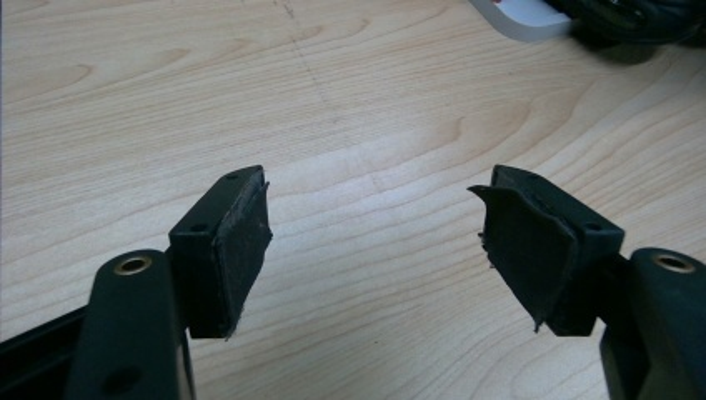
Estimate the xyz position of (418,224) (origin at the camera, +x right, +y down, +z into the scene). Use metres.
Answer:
(0.031, 0.011, 0.172)

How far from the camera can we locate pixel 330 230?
165 mm

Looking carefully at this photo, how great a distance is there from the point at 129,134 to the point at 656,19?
311mm

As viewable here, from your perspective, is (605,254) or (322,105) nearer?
(605,254)

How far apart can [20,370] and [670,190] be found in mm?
277

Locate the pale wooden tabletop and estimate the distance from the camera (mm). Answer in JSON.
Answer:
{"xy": [333, 107], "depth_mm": 201}

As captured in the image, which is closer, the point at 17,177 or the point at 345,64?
the point at 17,177

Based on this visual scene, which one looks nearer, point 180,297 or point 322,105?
point 180,297

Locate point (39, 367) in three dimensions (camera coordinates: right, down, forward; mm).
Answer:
(-54, 29, 61)

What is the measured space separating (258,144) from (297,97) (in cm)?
3.8

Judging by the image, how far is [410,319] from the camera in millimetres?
150

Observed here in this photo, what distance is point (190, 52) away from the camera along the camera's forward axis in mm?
208

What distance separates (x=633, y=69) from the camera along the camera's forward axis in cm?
25.5

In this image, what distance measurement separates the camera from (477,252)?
0.168 metres

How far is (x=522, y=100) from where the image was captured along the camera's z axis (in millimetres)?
223

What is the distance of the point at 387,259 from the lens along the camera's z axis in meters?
0.161

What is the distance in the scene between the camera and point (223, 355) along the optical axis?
13.4 centimetres

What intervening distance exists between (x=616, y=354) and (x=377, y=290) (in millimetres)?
96
